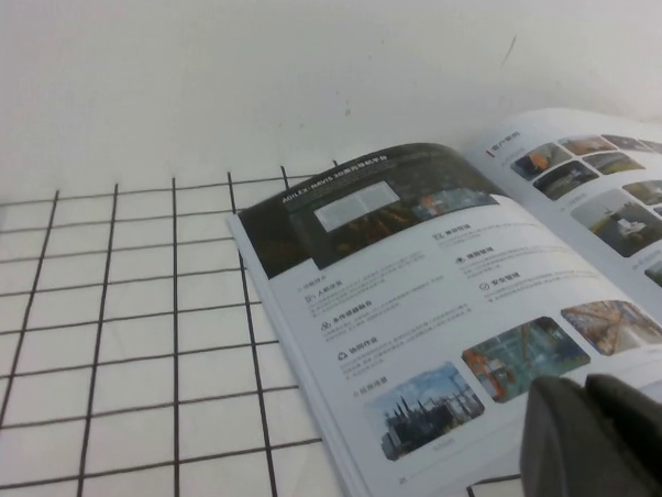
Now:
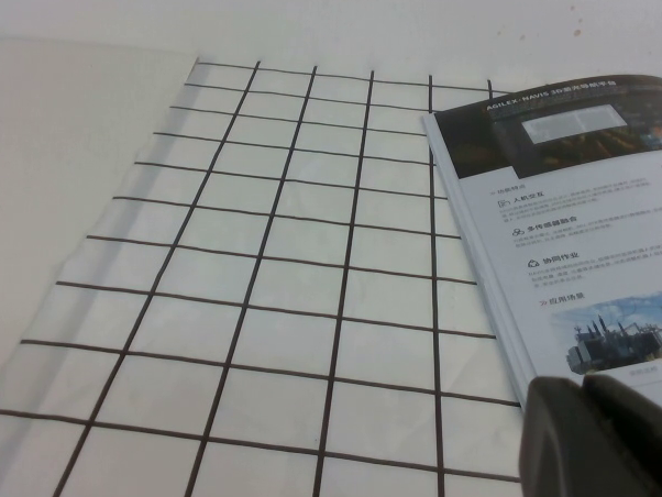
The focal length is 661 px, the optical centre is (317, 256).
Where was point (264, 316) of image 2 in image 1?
[102, 481]
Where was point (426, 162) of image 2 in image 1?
[237, 267]
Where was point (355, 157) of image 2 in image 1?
[170, 278]
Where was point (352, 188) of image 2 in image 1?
[171, 313]
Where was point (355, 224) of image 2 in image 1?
[179, 353]
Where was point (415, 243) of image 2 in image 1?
[237, 358]
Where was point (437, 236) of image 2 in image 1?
[257, 345]
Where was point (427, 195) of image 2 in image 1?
[242, 302]
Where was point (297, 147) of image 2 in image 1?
[110, 281]
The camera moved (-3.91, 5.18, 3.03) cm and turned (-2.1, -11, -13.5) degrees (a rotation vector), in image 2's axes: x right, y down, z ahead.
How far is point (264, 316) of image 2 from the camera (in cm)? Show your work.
In image 1: (102, 481)
Lens distortion: small
Without the rotation = (102, 481) rotated by (2.1, 11, 13.5) degrees = (196, 406)
Parallax in y = 406 - 316 = 90 px
Pixels from centre = 406 - 256 = 150 px
Depth = (focal length * move down - pixels from centre * move ahead) / parallax = (661 * 5.18 - 150 * 3.03) / 90 = (3423.98 - 454.5) / 90 = 2969.48 / 90 = 33.0 cm
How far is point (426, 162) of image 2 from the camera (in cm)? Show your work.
In image 1: (237, 267)
Lens distortion: small
Without the rotation = (237, 267) rotated by (2.1, 11, 13.5) degrees = (366, 239)
Parallax in y = 239 - 162 = 77 px
Pixels from centre = 239 - 256 = -17 px
Depth = (focal length * move down - pixels from centre * move ahead) / parallax = (661 * 5.18 - (-17) * 3.03) / 77 = (3423.98 - (-51.51)) / 77 = 3475.49 / 77 = 45.1 cm
